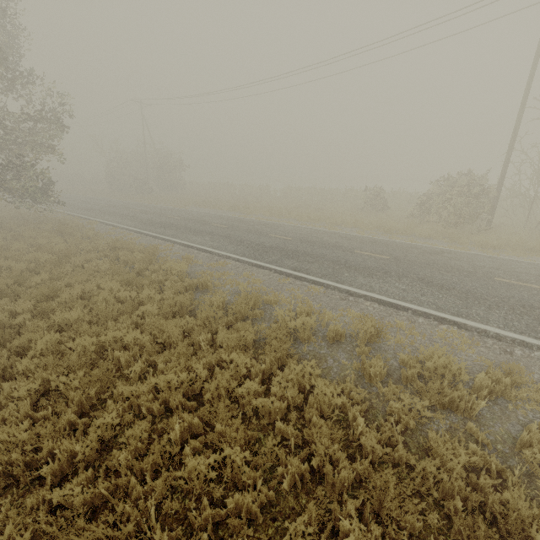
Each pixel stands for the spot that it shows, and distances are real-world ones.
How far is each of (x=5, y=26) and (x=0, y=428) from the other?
19187mm

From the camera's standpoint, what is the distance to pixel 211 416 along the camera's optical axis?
4.45 metres

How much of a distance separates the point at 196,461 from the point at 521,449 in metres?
4.73

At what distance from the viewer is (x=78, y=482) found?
355 cm

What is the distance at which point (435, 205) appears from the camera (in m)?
17.8

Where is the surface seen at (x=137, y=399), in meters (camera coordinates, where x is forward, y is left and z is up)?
(4.85, 2.39, -2.33)

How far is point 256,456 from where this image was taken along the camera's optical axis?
393 centimetres

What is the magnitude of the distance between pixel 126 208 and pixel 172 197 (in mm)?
9361

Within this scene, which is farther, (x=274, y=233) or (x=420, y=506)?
(x=274, y=233)

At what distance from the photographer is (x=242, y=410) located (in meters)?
4.84

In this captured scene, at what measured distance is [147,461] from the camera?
12.3 ft

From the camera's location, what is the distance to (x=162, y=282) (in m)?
9.62

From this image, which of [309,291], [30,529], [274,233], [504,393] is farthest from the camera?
[274,233]

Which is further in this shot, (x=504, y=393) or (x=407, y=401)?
(x=504, y=393)

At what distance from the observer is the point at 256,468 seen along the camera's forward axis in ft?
12.9

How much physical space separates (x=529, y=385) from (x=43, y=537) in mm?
7685

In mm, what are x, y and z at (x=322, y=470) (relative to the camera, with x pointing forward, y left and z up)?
(3748, -732, -2782)

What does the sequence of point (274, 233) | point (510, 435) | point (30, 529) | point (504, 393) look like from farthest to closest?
point (274, 233)
point (504, 393)
point (510, 435)
point (30, 529)

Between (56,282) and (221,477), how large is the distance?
9.11 m

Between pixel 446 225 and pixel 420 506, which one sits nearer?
pixel 420 506

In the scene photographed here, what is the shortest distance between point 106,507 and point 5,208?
29.8m

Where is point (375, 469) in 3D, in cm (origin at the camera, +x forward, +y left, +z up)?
(391, -153, -289)
